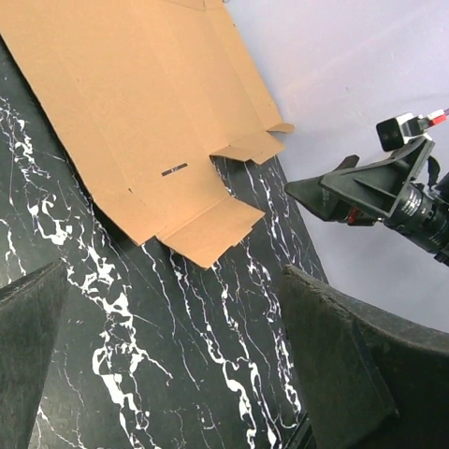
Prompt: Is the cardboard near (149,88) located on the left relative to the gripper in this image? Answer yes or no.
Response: yes

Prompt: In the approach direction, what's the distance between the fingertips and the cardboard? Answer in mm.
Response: 364

